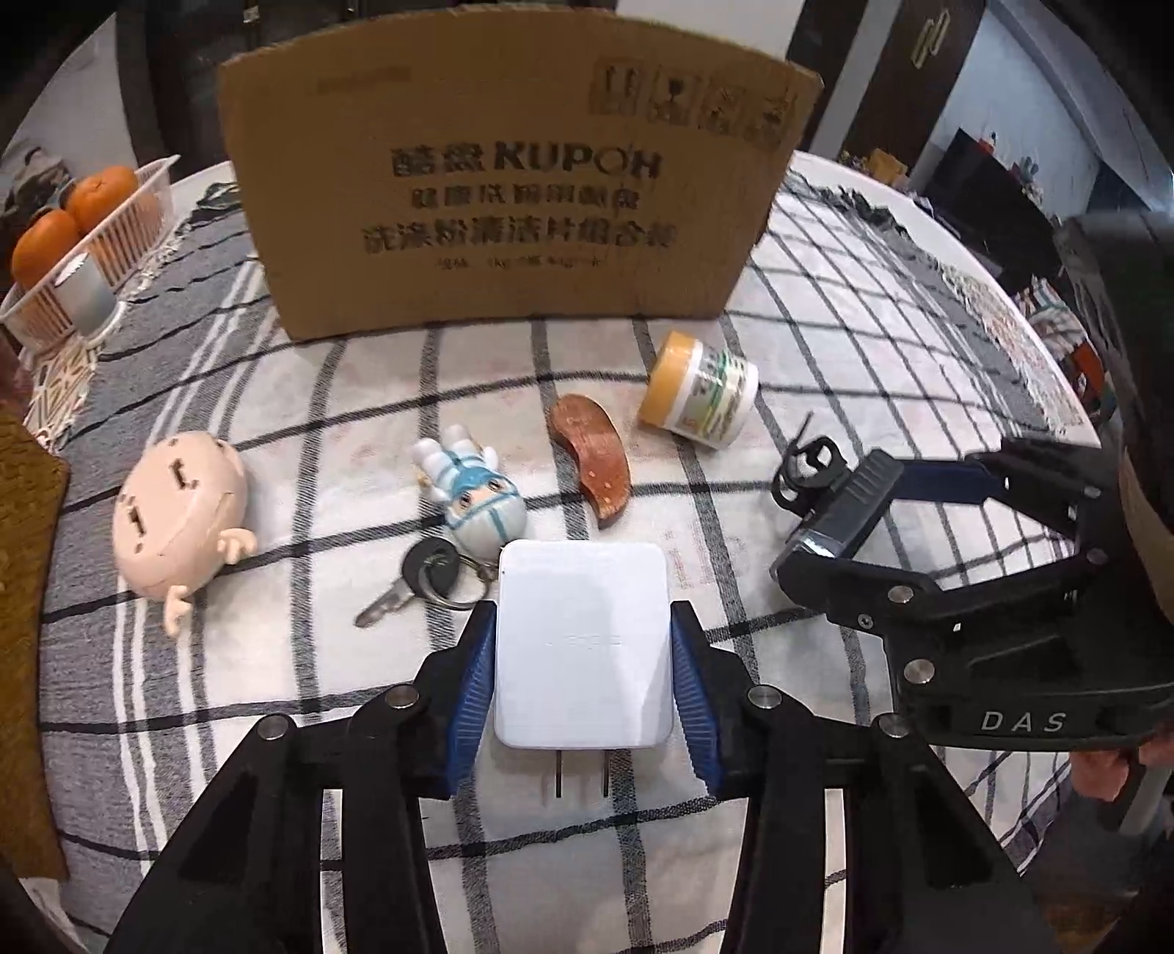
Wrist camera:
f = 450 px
<question>Okay, so there's the wooden comb at 594,461. Is the white plug-in charger at 582,646 closer to the camera than that, or farther?</question>
<answer>closer</answer>
<question>Camera directions only: what left/right, up/down and forward/back move takes the wooden comb at 594,461 to the yellow-lidded jar at 698,388? Use inches.</question>
<answer>1.5 in to the right / 1.1 in up / 0.4 in back</answer>
<question>Is a finger opening of 0.4 in too small for the wooden comb at 594,461? Write 1 for yes and 0 for no.</question>
<answer>1</answer>
<question>Someone wants to drag the yellow-lidded jar at 698,388 to the figurine keychain at 478,492. Do they drag it right or left in the picture?</question>
<answer>left</answer>
<question>Which side of the image would the yellow-lidded jar at 698,388 move toward on its way to the tall cardboard box at 513,183, the left or the right?</question>
<answer>left</answer>
